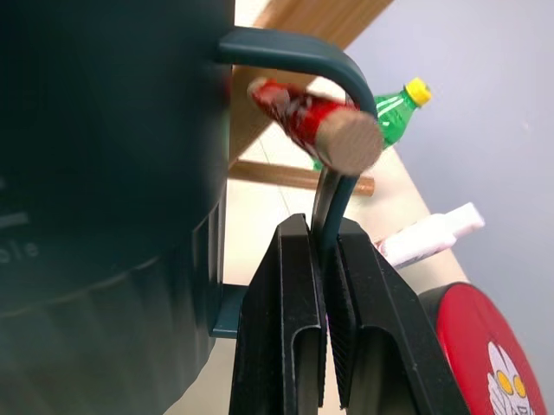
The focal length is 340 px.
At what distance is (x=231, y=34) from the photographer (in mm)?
60

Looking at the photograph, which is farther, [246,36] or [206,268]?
[206,268]

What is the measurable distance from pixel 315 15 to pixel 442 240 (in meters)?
0.28

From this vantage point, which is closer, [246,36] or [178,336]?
[246,36]

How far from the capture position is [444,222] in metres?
0.31

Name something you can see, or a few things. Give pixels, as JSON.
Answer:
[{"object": "mug", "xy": [105, 156]}]

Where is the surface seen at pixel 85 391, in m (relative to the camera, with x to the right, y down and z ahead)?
(-0.044, 0.043, 0.079)

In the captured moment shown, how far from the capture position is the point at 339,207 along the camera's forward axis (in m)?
0.07

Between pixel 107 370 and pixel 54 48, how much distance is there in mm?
67

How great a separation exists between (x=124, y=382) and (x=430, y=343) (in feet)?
0.23

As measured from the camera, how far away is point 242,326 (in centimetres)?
6.2

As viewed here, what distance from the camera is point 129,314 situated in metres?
0.07

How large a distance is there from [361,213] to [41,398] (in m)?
0.39

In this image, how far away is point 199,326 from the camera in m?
0.09

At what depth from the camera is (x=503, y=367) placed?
289 millimetres

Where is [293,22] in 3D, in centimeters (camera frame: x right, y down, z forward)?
(0.6, -5.0, 9.2)

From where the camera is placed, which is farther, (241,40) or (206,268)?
(206,268)

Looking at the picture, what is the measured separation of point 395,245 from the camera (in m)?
0.33
